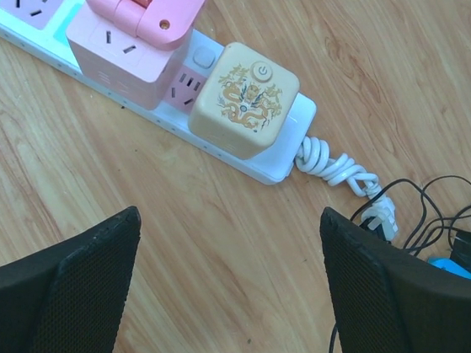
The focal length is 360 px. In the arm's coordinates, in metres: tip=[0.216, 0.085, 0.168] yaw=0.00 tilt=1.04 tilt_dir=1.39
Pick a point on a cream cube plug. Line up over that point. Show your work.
Cream cube plug: at (250, 89)
Spot straight below the gripper: (181, 219)
Offset right in the picture ~ 0.030 m
Offset up in the picture ~ 0.081 m
Picture right, in the arm's axes = (cos(yaw), sin(yaw)) = (cos(0.00), sin(0.00)) = (1.000, 0.000)
Picture up, in the arm's axes = (-sin(yaw), cos(yaw)) = (0.000, 1.000)
Move = offset right * picture right + offset up * picture up = 0.030 * (1.000, 0.000) + 0.081 * (0.000, 1.000) = (0.030, 0.081) m
Goal = tip + move = (0.216, 0.085) + (0.030, 0.081) = (0.246, 0.166) m
Distance to move = sqrt(0.030**2 + 0.081**2) = 0.086 m
Lined up before moving (within 0.02 m)? 0.086 >= 0.02, so no
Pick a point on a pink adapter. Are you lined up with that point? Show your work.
Pink adapter: at (129, 31)
Spot straight below the gripper: (181, 219)
Offset right in the picture ~ -0.045 m
Offset up in the picture ~ 0.107 m
Picture right, in the arm's axes = (cos(yaw), sin(yaw)) = (cos(0.00), sin(0.00)) = (1.000, 0.000)
Picture up, in the arm's axes = (-sin(yaw), cos(yaw)) = (0.000, 1.000)
Move = offset right * picture right + offset up * picture up = -0.045 * (1.000, 0.000) + 0.107 * (0.000, 1.000) = (-0.045, 0.107) m
Goal = tip + move = (0.216, 0.085) + (-0.045, 0.107) = (0.171, 0.192) m
Distance to move = sqrt((-0.045)**2 + 0.107**2) = 0.116 m
Lined up (within 0.02 m)? 0.116 >= 0.02, so no
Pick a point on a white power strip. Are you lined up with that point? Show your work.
White power strip: at (45, 43)
Spot straight below the gripper: (181, 219)
Offset right in the picture ~ -0.105 m
Offset up in the picture ~ 0.124 m
Picture right, in the arm's axes = (cos(yaw), sin(yaw)) = (cos(0.00), sin(0.00)) = (1.000, 0.000)
Picture up, in the arm's axes = (-sin(yaw), cos(yaw)) = (0.000, 1.000)
Move = offset right * picture right + offset up * picture up = -0.105 * (1.000, 0.000) + 0.124 * (0.000, 1.000) = (-0.105, 0.124) m
Goal = tip + move = (0.216, 0.085) + (-0.105, 0.124) = (0.111, 0.209) m
Distance to move = sqrt((-0.105)**2 + 0.124**2) = 0.162 m
Lined up (within 0.02 m)? 0.162 >= 0.02, so no
